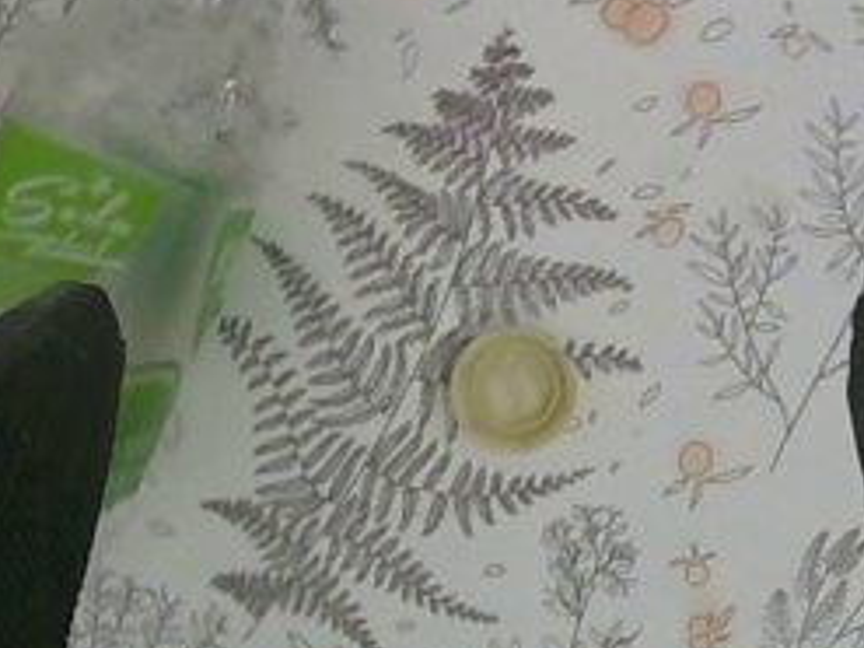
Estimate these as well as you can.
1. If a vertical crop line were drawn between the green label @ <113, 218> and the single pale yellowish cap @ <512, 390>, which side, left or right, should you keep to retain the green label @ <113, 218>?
left
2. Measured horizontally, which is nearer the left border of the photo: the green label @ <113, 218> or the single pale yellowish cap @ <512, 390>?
the green label
